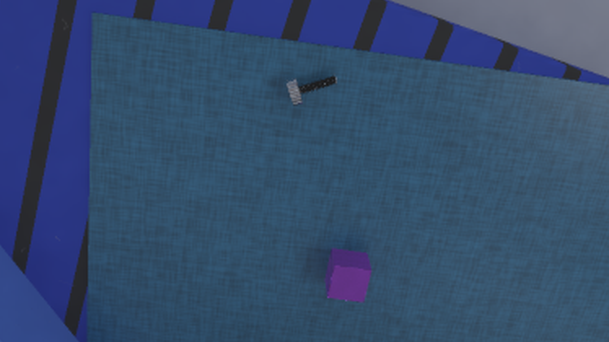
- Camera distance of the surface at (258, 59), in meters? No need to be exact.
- 0.37 meters.
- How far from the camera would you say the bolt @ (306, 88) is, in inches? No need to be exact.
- 15 inches.
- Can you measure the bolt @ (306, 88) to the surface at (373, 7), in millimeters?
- 57 millimeters.
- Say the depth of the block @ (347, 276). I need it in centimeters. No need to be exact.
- 40 centimeters.
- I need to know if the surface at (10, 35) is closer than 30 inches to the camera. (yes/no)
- Yes.
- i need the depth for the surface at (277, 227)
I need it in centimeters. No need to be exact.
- 41 centimeters.
